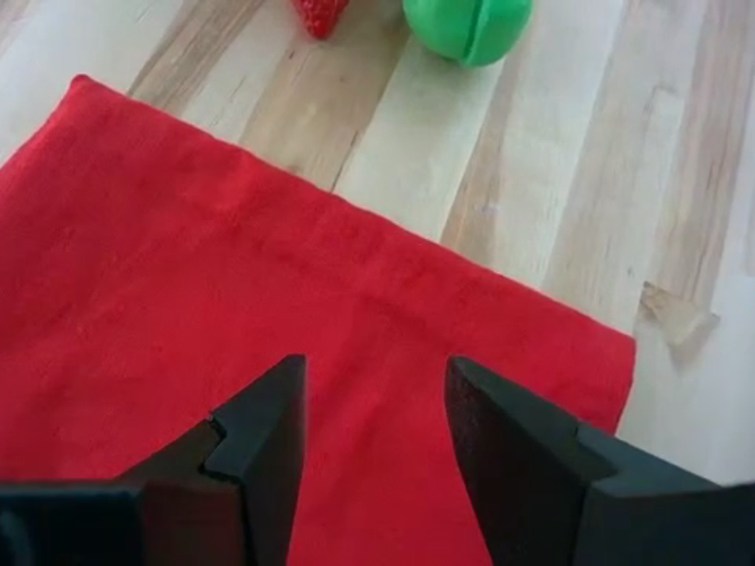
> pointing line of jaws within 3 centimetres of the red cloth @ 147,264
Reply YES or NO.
NO
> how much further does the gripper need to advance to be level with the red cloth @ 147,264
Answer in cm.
The red cloth @ 147,264: 7.1 centimetres.
